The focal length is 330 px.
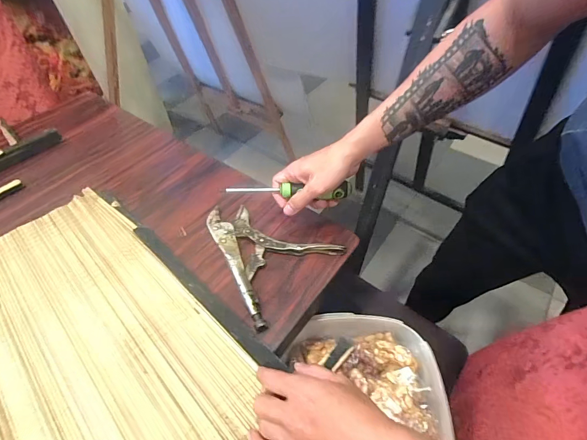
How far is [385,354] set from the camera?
480 millimetres

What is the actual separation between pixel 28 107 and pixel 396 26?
99.6 cm

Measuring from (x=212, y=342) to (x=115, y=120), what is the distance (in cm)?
59.8

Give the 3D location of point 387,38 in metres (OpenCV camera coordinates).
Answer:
(0.230, -0.443, 0.797)

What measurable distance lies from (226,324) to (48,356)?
0.224m

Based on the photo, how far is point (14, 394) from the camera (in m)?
0.385

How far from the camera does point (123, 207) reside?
0.574m

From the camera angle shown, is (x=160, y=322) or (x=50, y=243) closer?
(x=160, y=322)

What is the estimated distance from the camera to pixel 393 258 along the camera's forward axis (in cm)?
137.7

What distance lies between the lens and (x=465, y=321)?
1.212 meters

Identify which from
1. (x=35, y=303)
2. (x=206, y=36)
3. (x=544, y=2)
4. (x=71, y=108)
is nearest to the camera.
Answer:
(x=544, y=2)

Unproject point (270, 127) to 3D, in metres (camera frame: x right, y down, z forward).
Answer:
(-0.109, -0.449, 1.594)

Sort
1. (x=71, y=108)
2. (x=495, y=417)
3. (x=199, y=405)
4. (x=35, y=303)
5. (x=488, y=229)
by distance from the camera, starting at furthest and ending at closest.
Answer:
(x=71, y=108) → (x=488, y=229) → (x=35, y=303) → (x=495, y=417) → (x=199, y=405)

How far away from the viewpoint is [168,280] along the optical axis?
0.466 m

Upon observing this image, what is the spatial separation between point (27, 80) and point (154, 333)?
885 mm

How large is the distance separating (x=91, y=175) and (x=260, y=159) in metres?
1.116

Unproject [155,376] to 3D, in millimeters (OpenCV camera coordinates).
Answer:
(-162, 184, 391)

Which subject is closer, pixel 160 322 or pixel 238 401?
pixel 238 401

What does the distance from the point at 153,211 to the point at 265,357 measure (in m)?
0.331

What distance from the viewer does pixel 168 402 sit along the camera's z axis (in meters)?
0.373

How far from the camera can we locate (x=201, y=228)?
54.0 cm

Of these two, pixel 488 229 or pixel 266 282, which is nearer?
pixel 266 282

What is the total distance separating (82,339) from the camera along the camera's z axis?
0.422m
